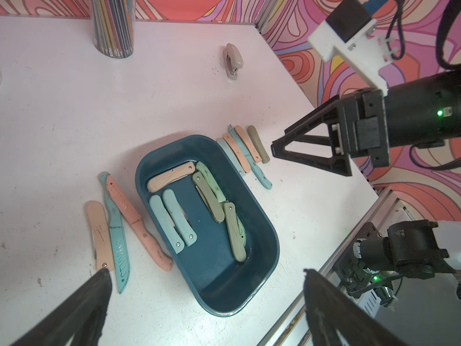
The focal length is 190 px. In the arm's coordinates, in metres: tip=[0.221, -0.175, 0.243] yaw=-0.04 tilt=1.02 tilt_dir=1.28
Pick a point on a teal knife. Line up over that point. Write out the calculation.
Teal knife: pixel (266, 183)
Spot straight below the gripper: (146, 282)
Gap right in the image ≈ 0.230 m
Gap up in the image ≈ 0.180 m
Image right, in the arm's axes = (cos(yaw), sin(yaw)) = (cos(-0.04), sin(-0.04)) = (0.999, -0.040)
Image up, in the arm's axes = (-sin(yaw), cos(yaw)) = (0.040, 0.999)
Move = gap right * image right + gap up * image up = 0.230 * (0.999, -0.040) + 0.180 * (0.040, 0.999) = (0.237, 0.171) m
Target = tip + move = (0.221, -0.175) + (0.237, 0.171) = (0.458, -0.004) m
Distance to move = sqrt(0.237^2 + 0.171^2) = 0.292 m
Lined up already (within 0.02 m)? 0.292 >= 0.02, so no
